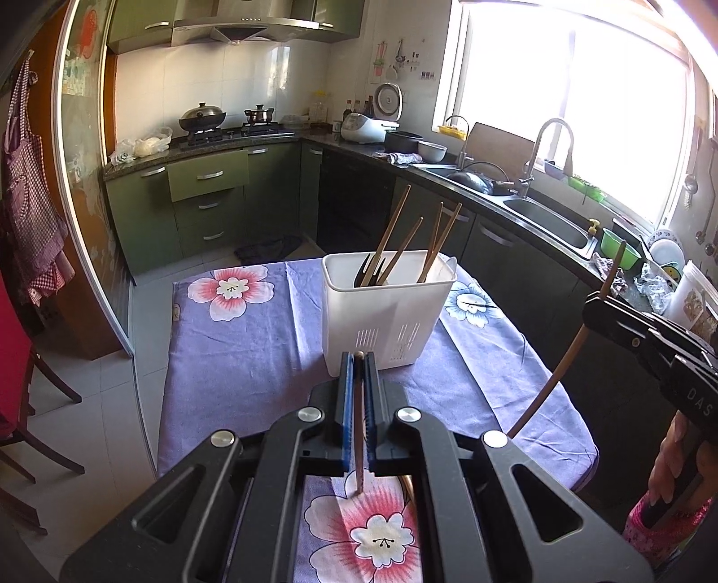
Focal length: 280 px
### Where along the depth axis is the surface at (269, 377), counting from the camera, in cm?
Roughly 34.5 cm

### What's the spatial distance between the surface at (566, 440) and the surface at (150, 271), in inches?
Roughly 81.8 in

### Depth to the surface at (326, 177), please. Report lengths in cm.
Roughly 148.3 cm

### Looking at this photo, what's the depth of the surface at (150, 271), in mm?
Roughly 1449 mm

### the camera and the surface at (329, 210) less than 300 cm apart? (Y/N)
Y

